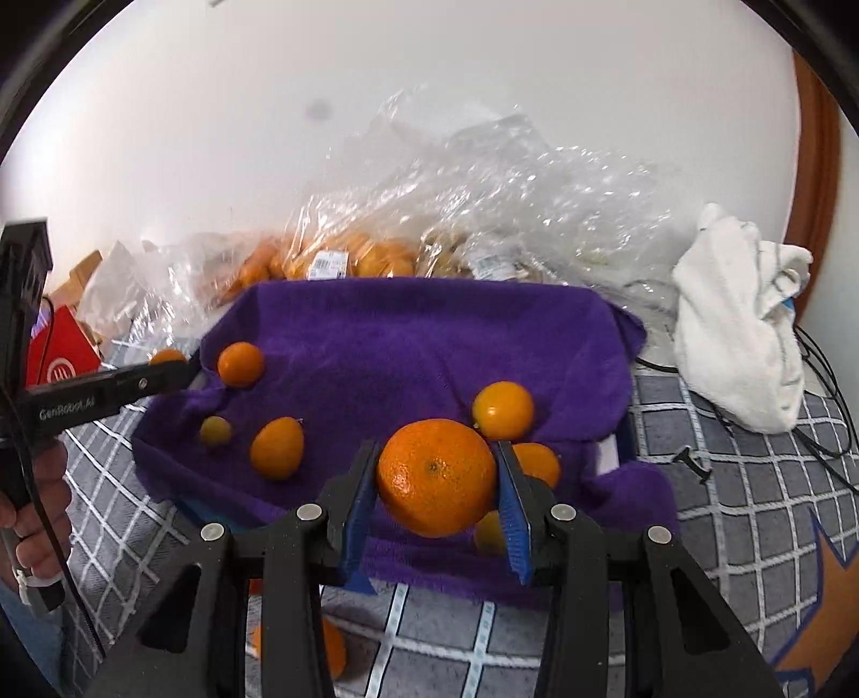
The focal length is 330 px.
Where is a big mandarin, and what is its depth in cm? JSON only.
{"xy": [436, 475], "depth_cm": 9.3}
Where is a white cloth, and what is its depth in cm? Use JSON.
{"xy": [720, 328], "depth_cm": 16.8}
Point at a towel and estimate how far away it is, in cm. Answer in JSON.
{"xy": [362, 357], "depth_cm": 25.3}
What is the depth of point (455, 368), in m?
0.233
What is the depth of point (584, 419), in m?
0.173
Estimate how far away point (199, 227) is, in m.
0.446
